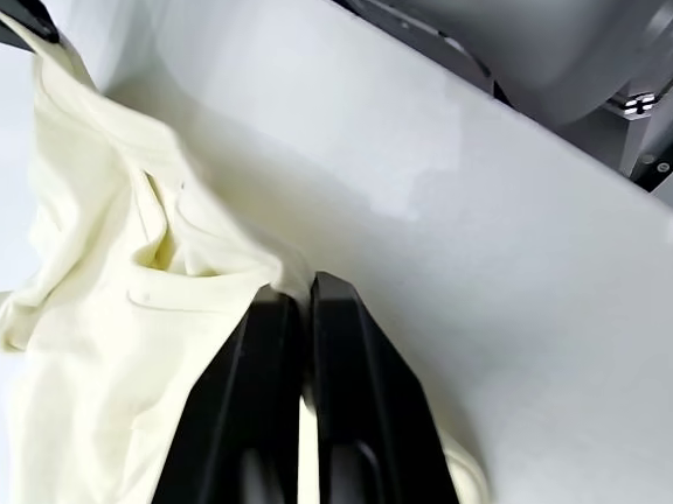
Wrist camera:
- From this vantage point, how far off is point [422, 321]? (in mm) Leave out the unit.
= 97
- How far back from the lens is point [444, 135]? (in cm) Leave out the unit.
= 9.9
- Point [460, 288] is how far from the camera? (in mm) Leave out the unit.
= 92
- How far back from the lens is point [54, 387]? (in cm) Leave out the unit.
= 19.9
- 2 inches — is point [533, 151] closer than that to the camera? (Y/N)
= N
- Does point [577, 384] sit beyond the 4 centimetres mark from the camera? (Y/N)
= Y
